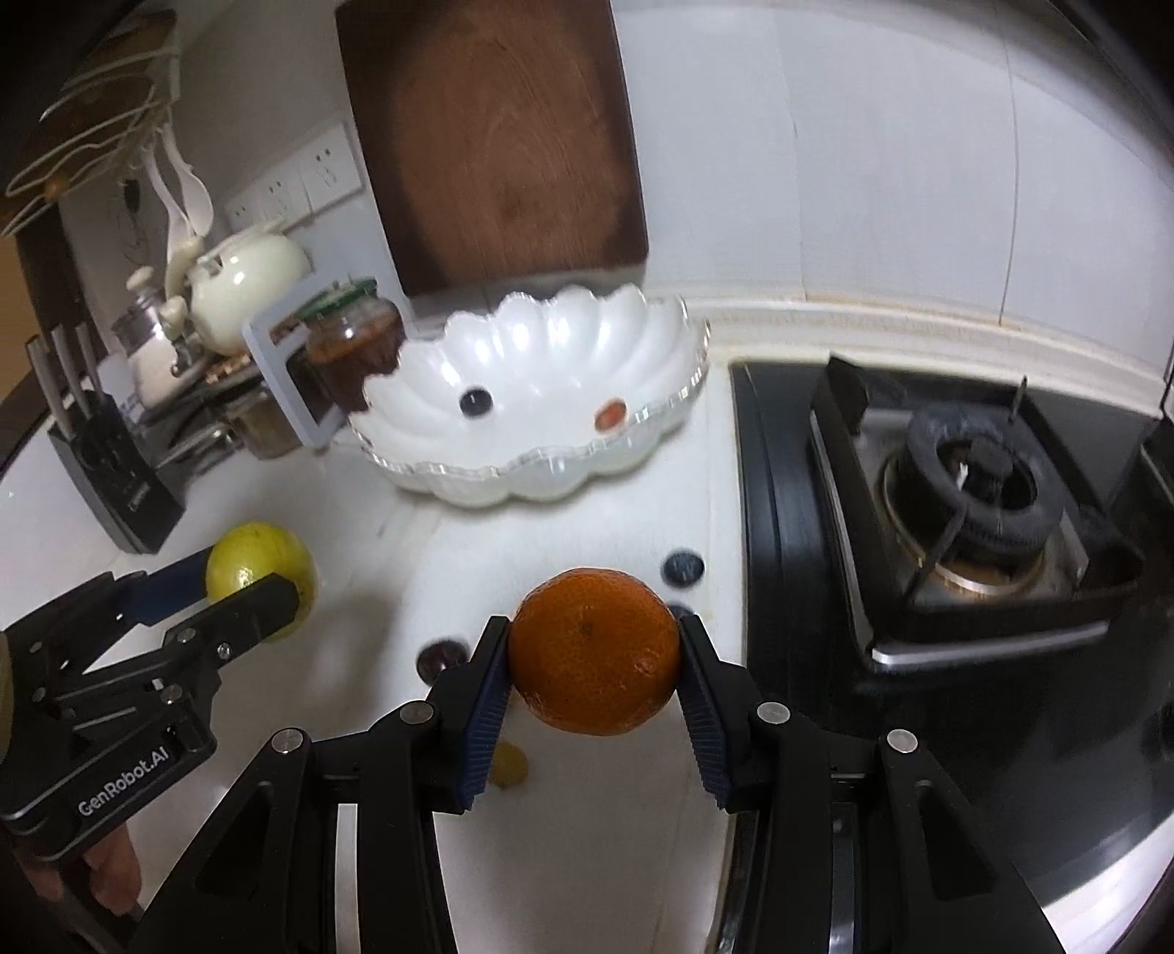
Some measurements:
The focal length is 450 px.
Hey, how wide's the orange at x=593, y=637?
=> I'd say 41 millimeters.
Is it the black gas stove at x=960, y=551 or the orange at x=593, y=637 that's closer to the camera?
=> The orange, I think.
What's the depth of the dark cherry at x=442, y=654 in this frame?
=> It's 208 millimeters away.
